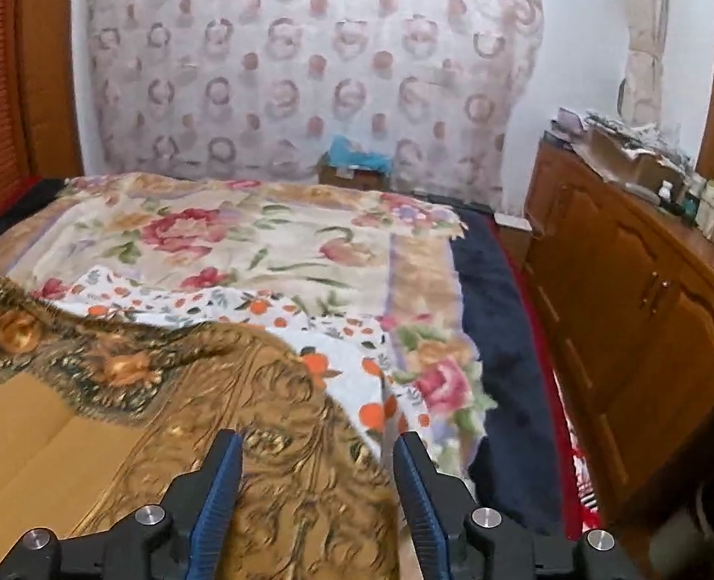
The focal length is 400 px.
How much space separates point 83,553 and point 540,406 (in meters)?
0.67

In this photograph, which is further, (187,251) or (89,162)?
(89,162)

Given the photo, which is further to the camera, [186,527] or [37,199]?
[37,199]

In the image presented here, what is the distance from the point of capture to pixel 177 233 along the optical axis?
3.253ft

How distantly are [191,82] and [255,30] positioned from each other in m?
0.42

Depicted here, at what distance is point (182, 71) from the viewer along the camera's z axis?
1.67 m

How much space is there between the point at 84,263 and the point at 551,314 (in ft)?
5.61

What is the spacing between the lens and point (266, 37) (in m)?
1.60

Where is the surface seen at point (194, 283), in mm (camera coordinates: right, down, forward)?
(-344, -18, 804)

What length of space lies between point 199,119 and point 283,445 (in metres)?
2.07

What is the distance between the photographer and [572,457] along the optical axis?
0.53m

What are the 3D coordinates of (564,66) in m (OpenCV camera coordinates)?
(1.041, -1.128, 1.561)

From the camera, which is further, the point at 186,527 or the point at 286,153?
the point at 286,153

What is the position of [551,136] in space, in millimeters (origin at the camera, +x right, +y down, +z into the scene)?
(957, -766, 1689)

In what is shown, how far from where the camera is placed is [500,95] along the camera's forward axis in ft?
5.45

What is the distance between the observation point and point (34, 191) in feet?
3.23

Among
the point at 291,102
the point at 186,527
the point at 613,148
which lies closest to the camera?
the point at 186,527

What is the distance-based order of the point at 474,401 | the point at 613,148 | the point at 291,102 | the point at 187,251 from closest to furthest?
the point at 474,401
the point at 187,251
the point at 613,148
the point at 291,102

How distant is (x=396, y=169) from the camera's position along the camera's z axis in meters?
1.91

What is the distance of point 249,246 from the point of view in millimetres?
958

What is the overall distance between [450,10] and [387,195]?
1.06 metres

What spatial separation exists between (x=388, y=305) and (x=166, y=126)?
1.72 metres

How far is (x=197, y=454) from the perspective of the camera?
0.14 m
